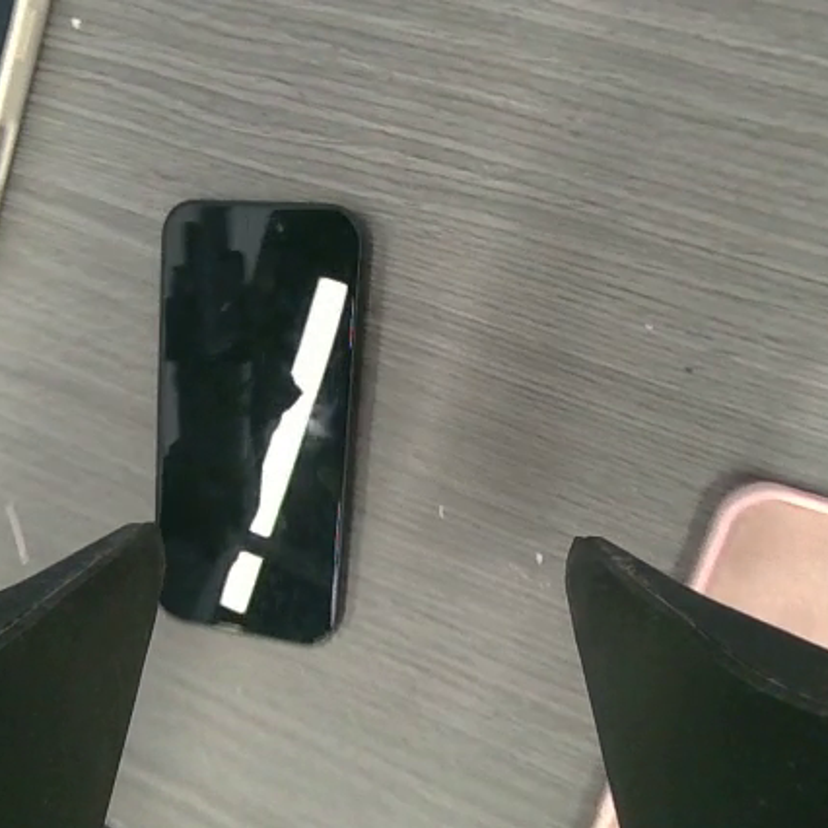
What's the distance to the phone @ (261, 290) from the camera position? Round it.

25 centimeters from the camera.

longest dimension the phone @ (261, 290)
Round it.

Around 14 centimeters, longest side.

